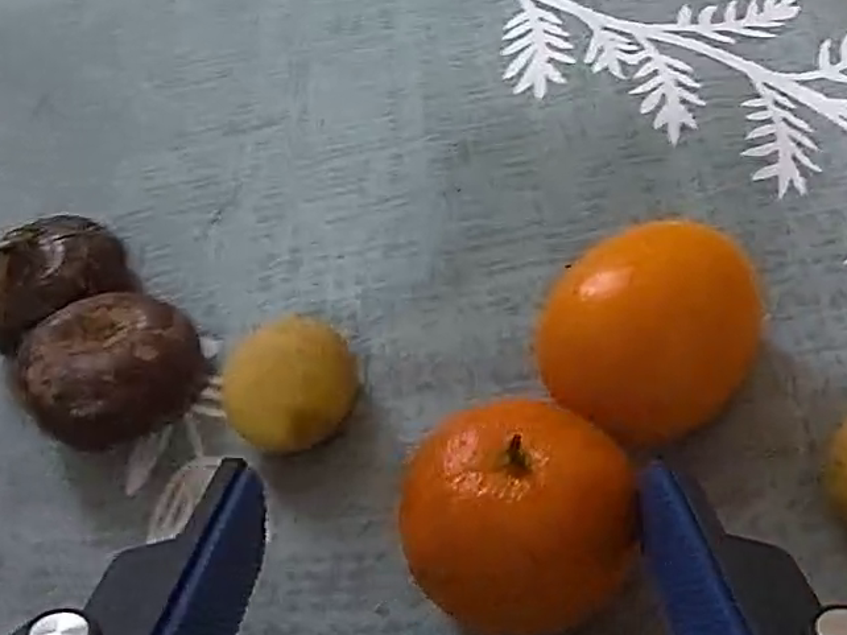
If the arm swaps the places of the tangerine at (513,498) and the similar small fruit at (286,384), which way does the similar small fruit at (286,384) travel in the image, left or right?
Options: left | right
right

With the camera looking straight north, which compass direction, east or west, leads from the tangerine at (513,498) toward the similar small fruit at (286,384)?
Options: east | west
west

